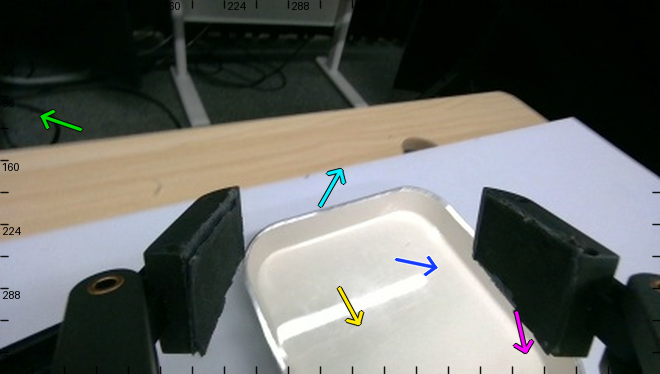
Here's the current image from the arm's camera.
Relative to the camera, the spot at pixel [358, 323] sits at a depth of 19.0 centimeters.
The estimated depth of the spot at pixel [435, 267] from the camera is 22.8 centimeters.
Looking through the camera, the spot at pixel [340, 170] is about 27.2 centimeters away.
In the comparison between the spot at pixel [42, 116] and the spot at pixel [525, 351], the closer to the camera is the spot at pixel [525, 351].
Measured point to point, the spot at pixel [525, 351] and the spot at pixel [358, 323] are 10.4 centimeters apart.
